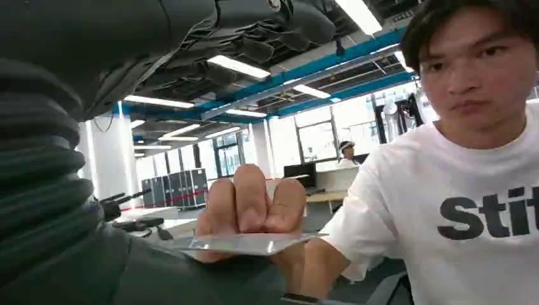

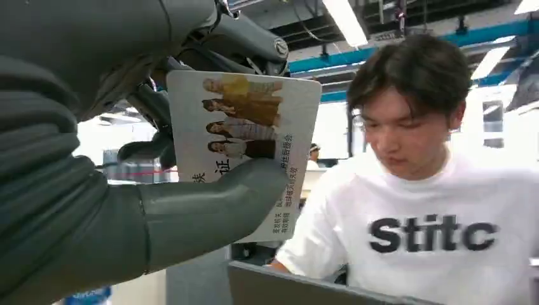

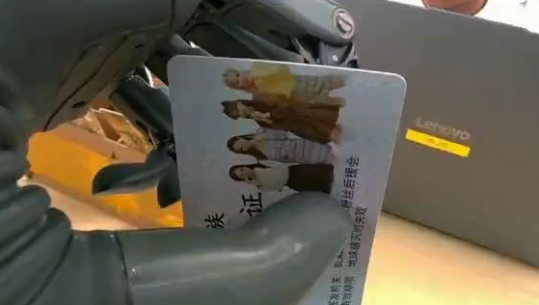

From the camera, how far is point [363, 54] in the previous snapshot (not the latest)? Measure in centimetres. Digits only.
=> 350.7
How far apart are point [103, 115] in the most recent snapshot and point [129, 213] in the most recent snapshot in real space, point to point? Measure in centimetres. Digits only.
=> 12.3
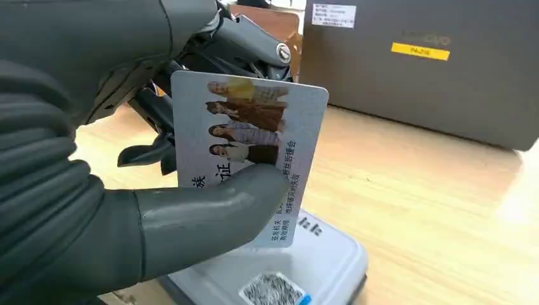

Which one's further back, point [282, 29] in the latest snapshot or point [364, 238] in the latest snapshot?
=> point [282, 29] in the latest snapshot
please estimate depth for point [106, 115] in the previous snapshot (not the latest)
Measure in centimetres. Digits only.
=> 49.8
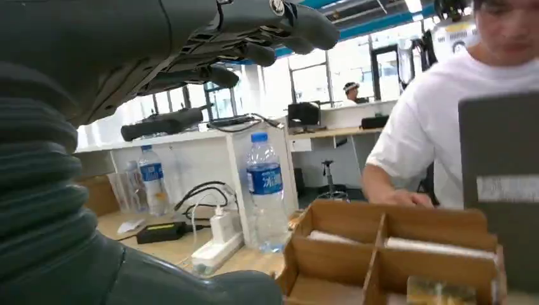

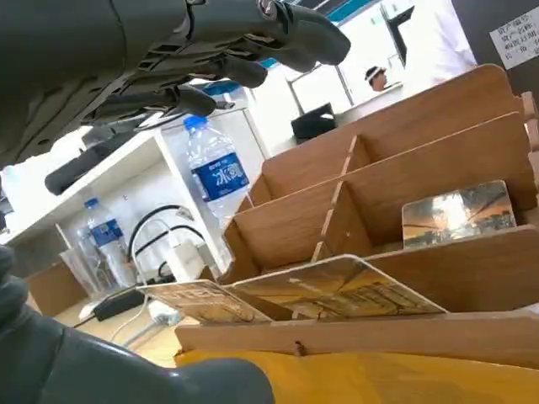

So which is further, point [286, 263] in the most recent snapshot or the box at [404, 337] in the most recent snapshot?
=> point [286, 263] in the most recent snapshot
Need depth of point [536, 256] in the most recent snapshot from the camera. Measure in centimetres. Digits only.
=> 13.0
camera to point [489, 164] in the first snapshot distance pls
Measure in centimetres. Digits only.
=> 41.3
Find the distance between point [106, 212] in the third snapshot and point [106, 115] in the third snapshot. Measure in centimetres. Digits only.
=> 11.3
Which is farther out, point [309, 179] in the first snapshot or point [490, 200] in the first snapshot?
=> point [309, 179] in the first snapshot
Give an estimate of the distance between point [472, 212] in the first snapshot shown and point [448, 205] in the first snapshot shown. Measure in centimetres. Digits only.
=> 3.2
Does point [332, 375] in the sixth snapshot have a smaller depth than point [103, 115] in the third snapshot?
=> Yes
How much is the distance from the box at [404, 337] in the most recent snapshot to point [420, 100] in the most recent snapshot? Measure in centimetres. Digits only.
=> 16.2
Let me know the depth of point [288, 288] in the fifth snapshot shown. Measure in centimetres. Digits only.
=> 32.7
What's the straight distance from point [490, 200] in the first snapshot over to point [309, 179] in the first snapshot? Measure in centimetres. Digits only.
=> 228.1
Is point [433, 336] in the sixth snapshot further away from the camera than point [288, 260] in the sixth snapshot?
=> No
